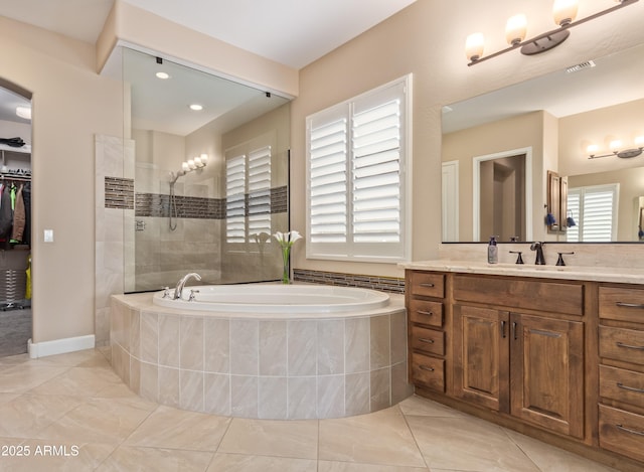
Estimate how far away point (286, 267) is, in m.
3.783
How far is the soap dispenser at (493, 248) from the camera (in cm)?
227.1
